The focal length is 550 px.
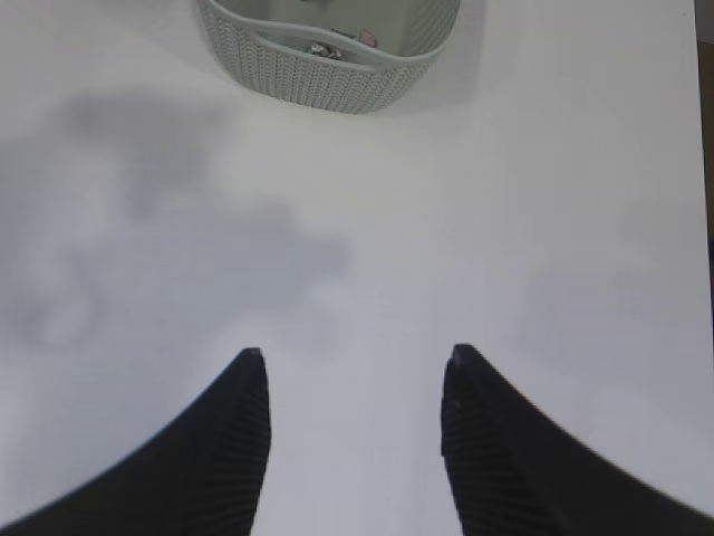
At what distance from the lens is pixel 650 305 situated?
391mm

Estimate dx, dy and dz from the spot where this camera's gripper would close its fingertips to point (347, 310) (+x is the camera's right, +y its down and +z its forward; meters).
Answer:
(-0.006, 0.015, 0.225)

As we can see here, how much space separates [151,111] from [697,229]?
0.401 metres

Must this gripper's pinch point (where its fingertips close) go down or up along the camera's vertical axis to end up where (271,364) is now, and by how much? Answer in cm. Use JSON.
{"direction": "down", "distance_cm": 4.5}

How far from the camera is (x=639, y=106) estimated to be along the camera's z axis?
0.436 m

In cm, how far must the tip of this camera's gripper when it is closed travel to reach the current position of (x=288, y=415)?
21.9

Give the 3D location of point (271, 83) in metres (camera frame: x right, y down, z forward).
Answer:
(-0.055, -0.103, 0.346)

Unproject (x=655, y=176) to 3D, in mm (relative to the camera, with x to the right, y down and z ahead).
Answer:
(226, -53, 421)

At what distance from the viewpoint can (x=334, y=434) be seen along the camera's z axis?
1.068ft

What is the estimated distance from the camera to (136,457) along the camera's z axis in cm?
7.7

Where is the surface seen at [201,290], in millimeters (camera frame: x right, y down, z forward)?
(-95, 27, 331)

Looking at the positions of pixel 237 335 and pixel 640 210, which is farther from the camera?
pixel 640 210

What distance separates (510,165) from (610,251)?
0.310 ft

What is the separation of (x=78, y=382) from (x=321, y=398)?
0.446ft

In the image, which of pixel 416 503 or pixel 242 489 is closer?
pixel 242 489

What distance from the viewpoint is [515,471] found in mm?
75

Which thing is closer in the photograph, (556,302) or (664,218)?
(556,302)

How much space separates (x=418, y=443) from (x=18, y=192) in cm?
28.1

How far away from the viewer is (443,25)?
1.086 feet

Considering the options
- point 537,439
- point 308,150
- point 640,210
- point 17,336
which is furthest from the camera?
point 640,210

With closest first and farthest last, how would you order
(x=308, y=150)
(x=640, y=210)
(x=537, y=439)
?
(x=537, y=439) → (x=308, y=150) → (x=640, y=210)

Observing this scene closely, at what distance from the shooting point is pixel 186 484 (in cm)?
7.0

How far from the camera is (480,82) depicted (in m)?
0.411

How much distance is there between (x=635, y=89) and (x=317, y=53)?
0.280 m

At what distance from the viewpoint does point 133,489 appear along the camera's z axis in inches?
2.70

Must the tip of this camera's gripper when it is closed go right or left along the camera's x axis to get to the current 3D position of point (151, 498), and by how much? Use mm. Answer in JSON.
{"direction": "left", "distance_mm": 24}

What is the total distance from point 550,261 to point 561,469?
33.0cm
